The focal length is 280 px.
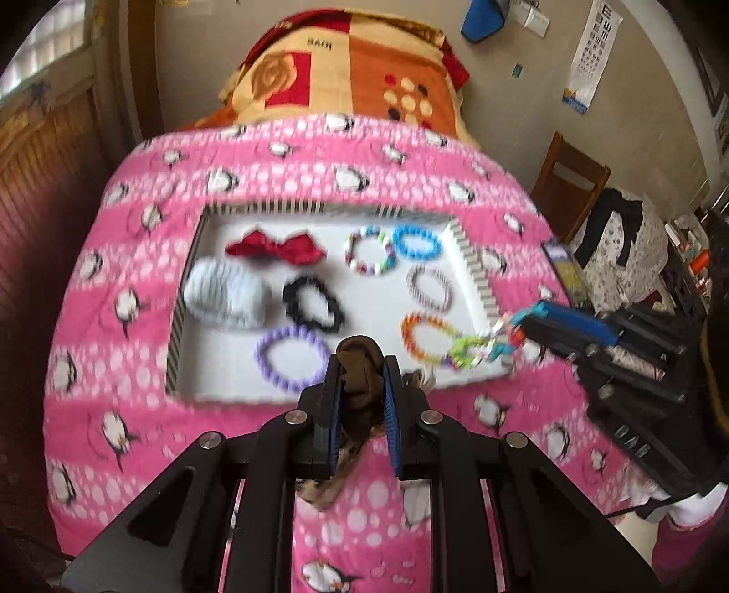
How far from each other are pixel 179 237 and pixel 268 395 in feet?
0.740

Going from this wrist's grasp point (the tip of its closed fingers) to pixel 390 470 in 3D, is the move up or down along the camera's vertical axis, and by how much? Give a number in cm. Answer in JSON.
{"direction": "down", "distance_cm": 11.9}

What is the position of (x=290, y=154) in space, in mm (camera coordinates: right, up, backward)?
(-112, 230, -395)

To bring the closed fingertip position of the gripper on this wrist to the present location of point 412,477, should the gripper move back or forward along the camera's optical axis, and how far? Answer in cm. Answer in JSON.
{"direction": "back", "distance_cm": 6.6}

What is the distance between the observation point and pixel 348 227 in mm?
354

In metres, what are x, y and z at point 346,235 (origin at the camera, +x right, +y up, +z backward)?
(-0.018, 0.081, -0.348)

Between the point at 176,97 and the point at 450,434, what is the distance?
0.892 m

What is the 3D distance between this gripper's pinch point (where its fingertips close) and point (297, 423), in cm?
6.1

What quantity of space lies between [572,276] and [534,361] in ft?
0.803

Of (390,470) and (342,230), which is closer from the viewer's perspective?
(390,470)

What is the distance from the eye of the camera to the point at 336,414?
0.078 m

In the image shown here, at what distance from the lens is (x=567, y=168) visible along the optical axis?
0.761m

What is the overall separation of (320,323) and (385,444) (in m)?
0.130

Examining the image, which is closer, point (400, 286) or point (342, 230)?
point (400, 286)

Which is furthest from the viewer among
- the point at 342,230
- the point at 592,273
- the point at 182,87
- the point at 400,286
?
the point at 592,273

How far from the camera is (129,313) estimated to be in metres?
0.228

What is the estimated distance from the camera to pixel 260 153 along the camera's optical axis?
387mm

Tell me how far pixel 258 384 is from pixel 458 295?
0.828 feet

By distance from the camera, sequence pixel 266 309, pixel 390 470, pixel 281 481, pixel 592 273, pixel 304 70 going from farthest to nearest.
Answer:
1. pixel 592 273
2. pixel 304 70
3. pixel 266 309
4. pixel 390 470
5. pixel 281 481

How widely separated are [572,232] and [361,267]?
1218 mm

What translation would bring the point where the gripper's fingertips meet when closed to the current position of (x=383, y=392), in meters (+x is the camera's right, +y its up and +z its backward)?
(0.009, 0.000, 0.030)

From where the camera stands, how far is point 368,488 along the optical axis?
0.206 meters

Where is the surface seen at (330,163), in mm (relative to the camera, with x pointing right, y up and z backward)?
(-47, 212, -400)

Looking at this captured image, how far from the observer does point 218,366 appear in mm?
233

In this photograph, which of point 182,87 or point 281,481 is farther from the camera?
point 182,87

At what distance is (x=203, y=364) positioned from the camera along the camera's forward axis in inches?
9.03

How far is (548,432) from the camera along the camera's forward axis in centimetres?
26.0
